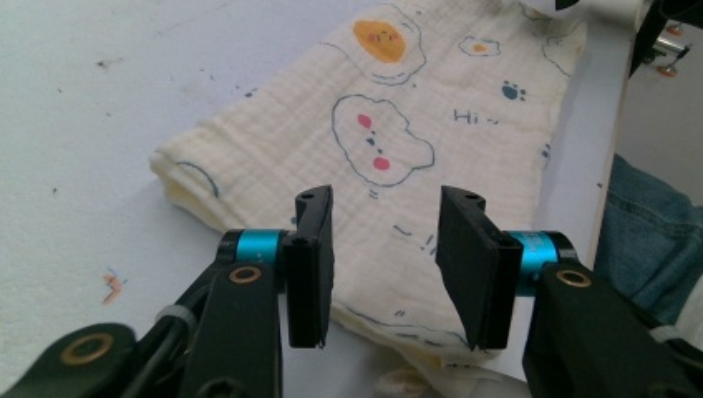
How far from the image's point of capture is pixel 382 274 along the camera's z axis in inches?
5.52

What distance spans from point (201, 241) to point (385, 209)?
0.251 feet

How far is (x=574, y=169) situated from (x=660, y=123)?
1.336 meters

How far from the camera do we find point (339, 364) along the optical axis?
12.0cm

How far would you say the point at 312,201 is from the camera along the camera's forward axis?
0.306ft

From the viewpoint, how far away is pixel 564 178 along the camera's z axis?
0.190m

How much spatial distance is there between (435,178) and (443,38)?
4.67 inches

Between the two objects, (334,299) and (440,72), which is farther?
(440,72)

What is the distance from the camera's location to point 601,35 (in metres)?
0.300

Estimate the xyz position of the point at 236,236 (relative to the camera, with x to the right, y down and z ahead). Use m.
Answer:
(-0.026, 0.008, 0.081)

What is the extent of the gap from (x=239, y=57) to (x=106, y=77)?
71 mm

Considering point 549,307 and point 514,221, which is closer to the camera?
point 549,307

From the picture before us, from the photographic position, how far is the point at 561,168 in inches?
7.65

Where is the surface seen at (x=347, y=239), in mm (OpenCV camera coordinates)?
(-2, 16, 145)

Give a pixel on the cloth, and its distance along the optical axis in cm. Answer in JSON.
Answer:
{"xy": [373, 141], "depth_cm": 17.4}

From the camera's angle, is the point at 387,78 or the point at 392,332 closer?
the point at 392,332

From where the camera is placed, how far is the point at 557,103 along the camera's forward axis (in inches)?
8.56

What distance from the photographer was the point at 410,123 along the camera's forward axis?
0.191 metres
